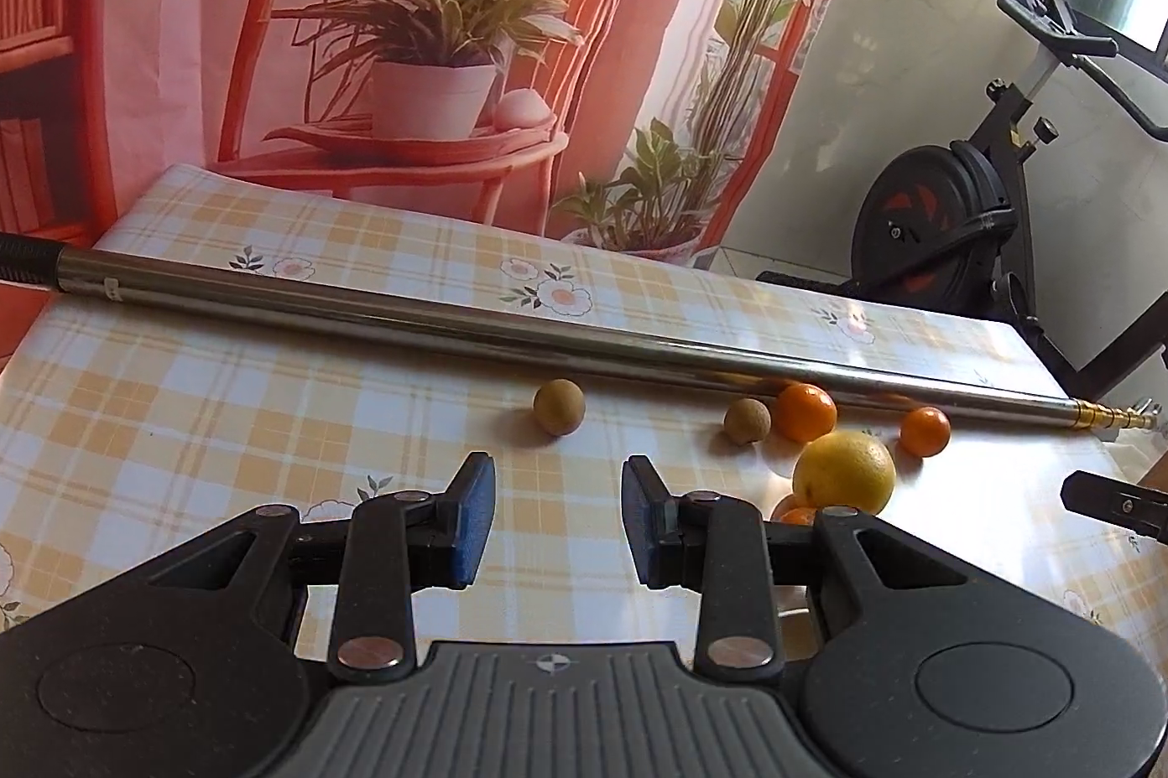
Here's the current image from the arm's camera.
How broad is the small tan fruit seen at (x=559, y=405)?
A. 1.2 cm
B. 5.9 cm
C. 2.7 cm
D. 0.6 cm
C. 2.7 cm
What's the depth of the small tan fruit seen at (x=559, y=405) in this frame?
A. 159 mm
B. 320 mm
B. 320 mm
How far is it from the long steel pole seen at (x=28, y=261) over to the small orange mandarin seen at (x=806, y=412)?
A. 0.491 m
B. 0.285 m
A. 0.491 m
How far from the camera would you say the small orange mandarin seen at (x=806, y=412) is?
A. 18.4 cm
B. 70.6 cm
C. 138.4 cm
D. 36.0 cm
D. 36.0 cm
